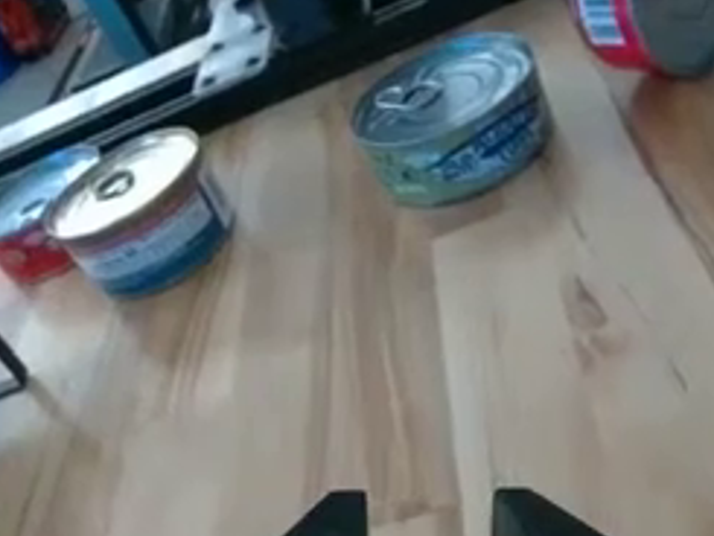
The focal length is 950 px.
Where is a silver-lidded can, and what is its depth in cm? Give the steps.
Pixel: (453, 120)
Endpoints: (374, 165), (538, 76)
Apparent span = √((538 − 374)² + (165 − 76)²) = 187 px
Physical span ≈ 7.7 cm
Depth = focal length × physical span / apparent span = 950 × 7.7 / 187 = 39.1 cm
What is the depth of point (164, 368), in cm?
40.7
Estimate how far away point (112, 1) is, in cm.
160.6
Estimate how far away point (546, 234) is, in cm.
35.9
